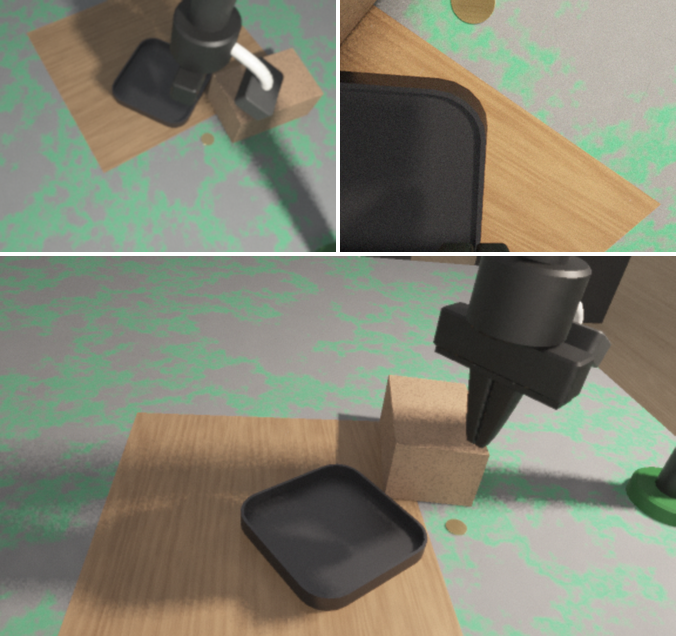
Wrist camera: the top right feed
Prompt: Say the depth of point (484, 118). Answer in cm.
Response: 21.2 centimetres, roughly.

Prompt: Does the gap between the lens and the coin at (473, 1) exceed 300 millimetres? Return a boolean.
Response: False

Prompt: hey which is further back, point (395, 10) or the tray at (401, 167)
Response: The tray at (401, 167) sits farther back.

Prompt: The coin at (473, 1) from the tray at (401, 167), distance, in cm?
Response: roughly 11.1 centimetres

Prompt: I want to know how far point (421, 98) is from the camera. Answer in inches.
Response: Close to 8.4 inches.

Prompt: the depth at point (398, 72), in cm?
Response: It's about 21.0 centimetres away.

